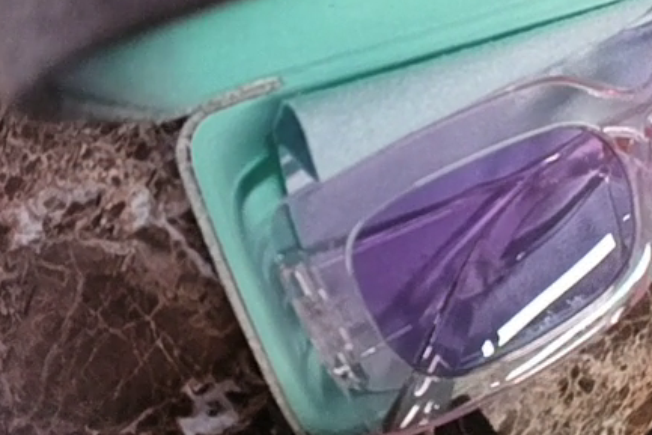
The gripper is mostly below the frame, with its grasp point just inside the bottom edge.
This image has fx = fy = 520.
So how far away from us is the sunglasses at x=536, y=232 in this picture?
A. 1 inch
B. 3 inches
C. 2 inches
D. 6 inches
B
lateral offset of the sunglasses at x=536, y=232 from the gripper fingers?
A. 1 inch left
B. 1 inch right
B
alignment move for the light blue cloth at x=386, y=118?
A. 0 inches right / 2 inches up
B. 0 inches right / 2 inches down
A
